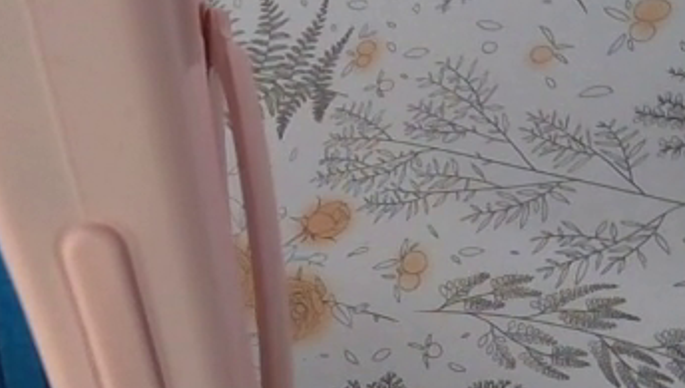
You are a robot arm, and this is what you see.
the spot at column 323, row 373 camera range = 32.2cm
the spot at column 431, row 158 camera distance = 34.9cm
distance from the spot at column 323, row 373 to the spot at column 648, row 104 = 15.4cm
the spot at column 102, row 44 depth (from camera) = 4.2cm
farther of the spot at column 74, row 205 and the spot at column 526, row 86 = the spot at column 526, row 86
depth reading for the spot at column 530, row 245 = 31.4cm
the spot at column 526, row 86–the spot at column 102, row 44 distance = 31.7cm
